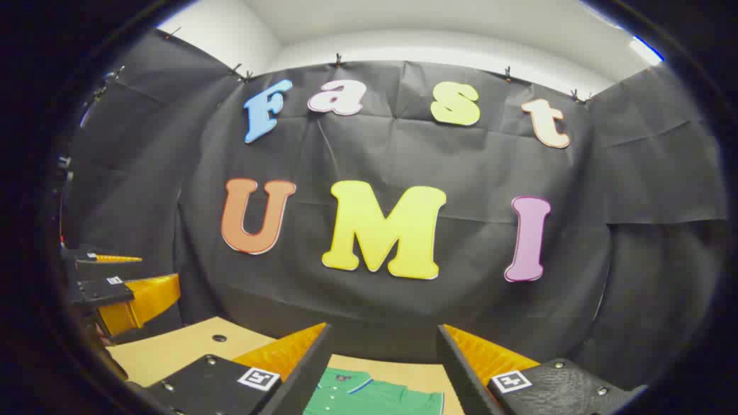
The spot at (334, 80) has a depth from the camera of 880 millimeters.
The range from the camera to the spot at (446, 175) is 704 millimeters.
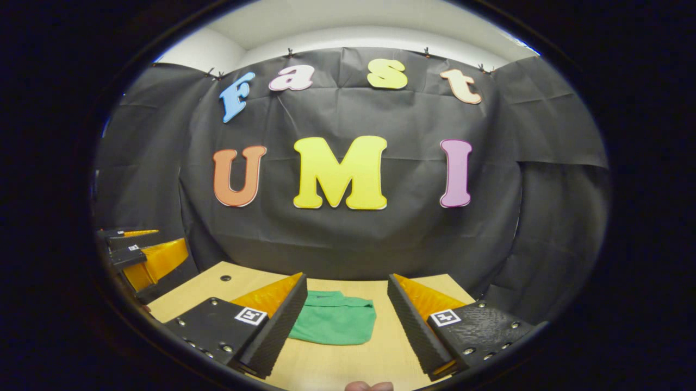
The spot at (433, 315) has a depth from the camera of 65 millimeters.
The range from the camera to the spot at (386, 76) is 639 millimeters.
